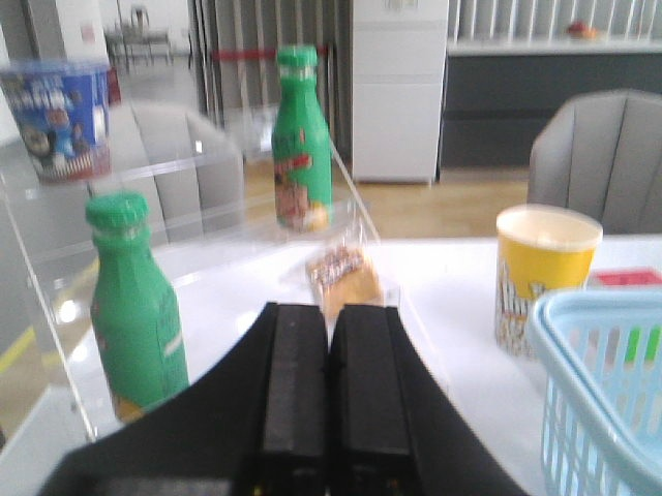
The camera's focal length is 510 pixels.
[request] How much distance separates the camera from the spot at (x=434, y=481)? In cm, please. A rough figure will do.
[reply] 7 centimetres
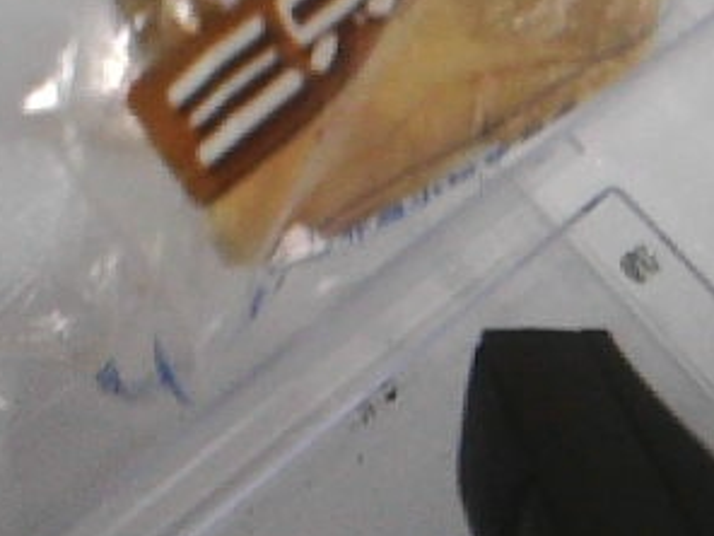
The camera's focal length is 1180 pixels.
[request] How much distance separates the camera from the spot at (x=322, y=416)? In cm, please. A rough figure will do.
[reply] 29 centimetres
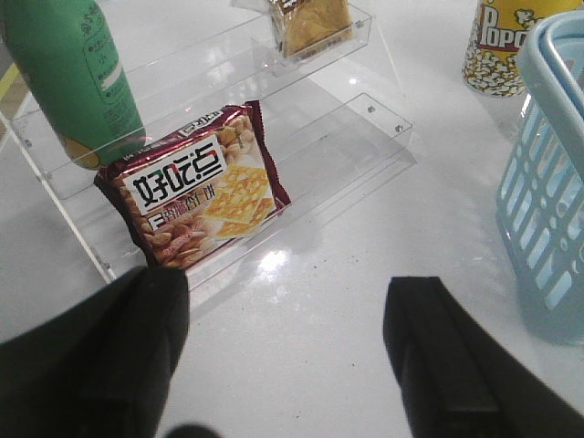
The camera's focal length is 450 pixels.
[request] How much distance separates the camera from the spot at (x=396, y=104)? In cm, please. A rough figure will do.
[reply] 57 centimetres
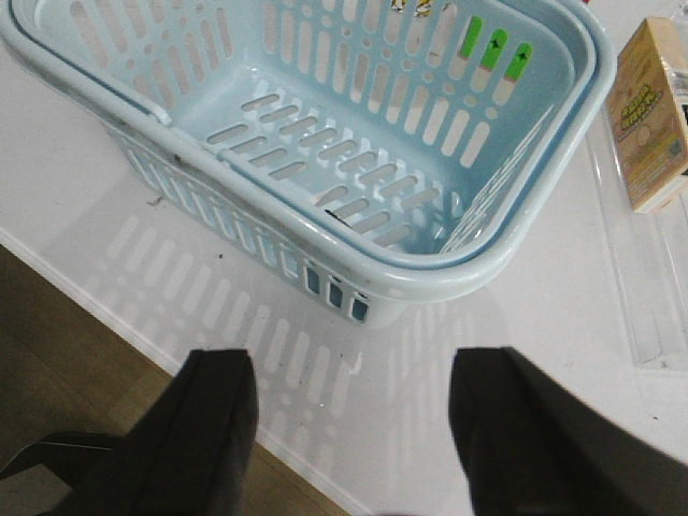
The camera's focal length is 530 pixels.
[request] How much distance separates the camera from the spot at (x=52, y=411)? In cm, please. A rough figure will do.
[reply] 113 centimetres
